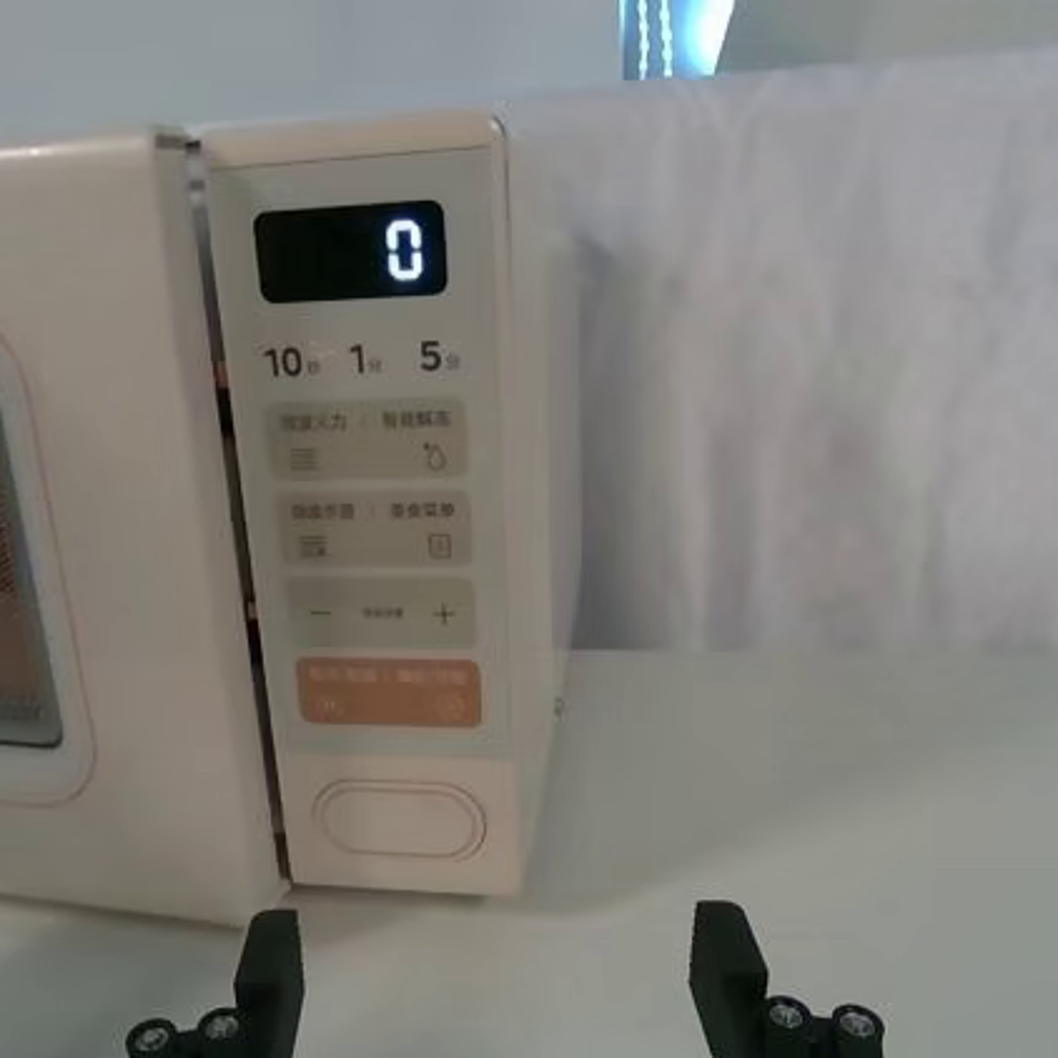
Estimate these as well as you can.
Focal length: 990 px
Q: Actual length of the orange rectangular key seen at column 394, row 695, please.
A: around 5.8 cm
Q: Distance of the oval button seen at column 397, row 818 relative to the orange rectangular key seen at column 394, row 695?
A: around 4.5 cm
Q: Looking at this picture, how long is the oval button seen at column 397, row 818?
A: around 5.7 cm
